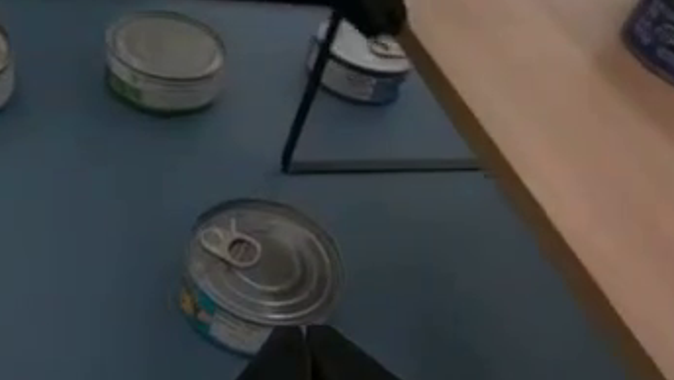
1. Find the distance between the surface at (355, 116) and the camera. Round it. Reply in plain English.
Close to 20 inches.
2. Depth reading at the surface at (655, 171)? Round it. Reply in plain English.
It's 11 inches away.
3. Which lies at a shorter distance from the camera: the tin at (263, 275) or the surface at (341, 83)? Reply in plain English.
Should be the tin at (263, 275).
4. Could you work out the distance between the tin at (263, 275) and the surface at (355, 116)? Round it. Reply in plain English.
That's roughly 9 inches.
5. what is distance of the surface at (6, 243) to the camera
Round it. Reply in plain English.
It's 12 inches away.
